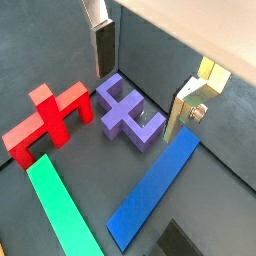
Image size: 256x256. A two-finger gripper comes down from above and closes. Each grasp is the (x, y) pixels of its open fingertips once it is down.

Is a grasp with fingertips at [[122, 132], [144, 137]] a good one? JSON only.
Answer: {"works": false, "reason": "too_narrow"}

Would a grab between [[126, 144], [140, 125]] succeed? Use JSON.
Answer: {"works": true}

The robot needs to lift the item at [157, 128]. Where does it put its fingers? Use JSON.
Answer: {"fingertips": [[121, 140], [138, 122]]}

